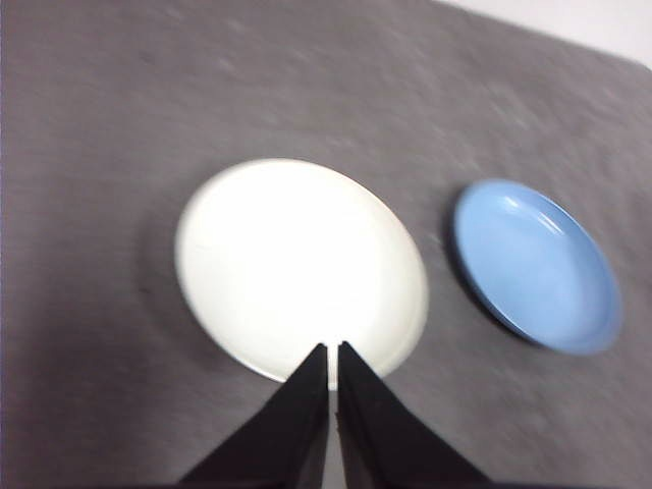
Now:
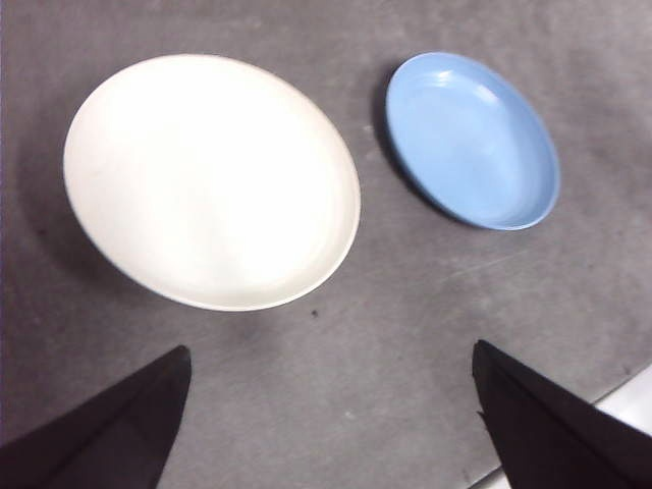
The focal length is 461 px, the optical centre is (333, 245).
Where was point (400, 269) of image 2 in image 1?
[457, 377]
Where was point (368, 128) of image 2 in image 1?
[437, 240]
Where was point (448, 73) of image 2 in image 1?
[514, 201]
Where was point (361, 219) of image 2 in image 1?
[422, 322]
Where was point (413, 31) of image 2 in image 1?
[482, 161]
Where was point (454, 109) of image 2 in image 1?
[518, 233]
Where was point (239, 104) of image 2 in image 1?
[326, 204]
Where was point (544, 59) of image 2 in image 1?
[606, 199]
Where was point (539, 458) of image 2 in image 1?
on the gripper
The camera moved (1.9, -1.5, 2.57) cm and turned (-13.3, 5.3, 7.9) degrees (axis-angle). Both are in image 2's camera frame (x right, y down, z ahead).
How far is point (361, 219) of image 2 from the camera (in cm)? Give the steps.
Match in image 1: (422, 322)
Lens distortion: small
With the camera's turn undone = (422, 322) rotated by (13.3, -5.3, -7.9) degrees = (380, 204)
Disparity in x = 380 − 361 = 19 px
Pixels from centre = 380 − 333 = 47 px
Depth = (focal length × move right − pixels from centre × move ahead) ÷ disparity = (461 × 1.9 − 47 × 2.57) ÷ 19 = (875.9 − 120.79) ÷ 19 = 755.11 ÷ 19 = 39.7 cm
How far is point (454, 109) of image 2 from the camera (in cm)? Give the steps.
Match in image 1: (518, 233)
Lens distortion: small
With the camera's turn undone = (518, 233) rotated by (13.3, -5.3, -7.9) degrees = (465, 103)
Disparity in x = 465 − 454 = 11 px
Pixels from centre = 465 − 333 = 132 px
Depth = (focal length × move right − pixels from centre × move ahead) ÷ disparity = (461 × 1.9 − 132 × 2.57) ÷ 11 = (875.9 − 339.24) ÷ 11 = 536.66 ÷ 11 = 48.8 cm
